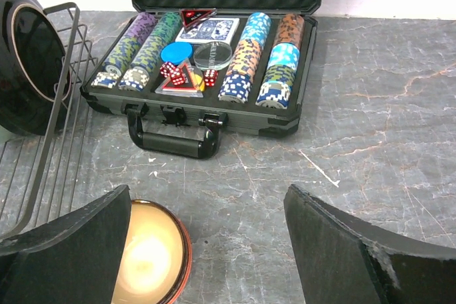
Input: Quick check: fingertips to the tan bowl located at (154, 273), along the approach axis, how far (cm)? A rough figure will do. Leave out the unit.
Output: 2
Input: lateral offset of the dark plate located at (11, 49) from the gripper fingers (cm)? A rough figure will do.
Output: left by 24
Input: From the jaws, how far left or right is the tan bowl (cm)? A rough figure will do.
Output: left by 6
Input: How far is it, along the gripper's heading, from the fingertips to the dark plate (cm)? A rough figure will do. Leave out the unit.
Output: 24
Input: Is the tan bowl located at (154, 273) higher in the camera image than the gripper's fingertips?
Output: no
